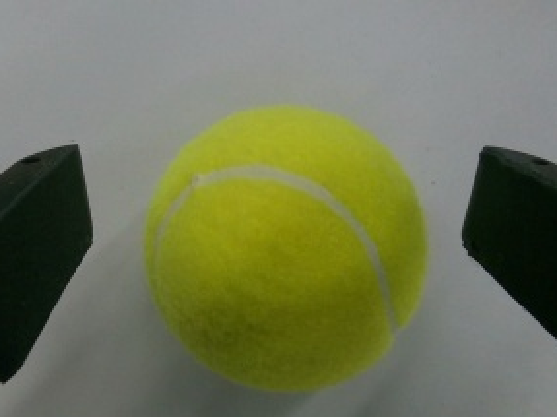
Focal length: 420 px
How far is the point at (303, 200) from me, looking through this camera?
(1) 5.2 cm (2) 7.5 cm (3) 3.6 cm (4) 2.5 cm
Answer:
2
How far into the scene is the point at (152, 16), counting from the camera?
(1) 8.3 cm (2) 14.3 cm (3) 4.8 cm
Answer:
2
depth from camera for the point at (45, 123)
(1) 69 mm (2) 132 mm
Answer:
2
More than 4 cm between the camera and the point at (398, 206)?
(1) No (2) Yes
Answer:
2
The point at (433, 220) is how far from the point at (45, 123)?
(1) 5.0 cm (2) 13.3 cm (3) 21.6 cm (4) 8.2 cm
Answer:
2
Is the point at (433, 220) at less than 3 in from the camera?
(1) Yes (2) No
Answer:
2
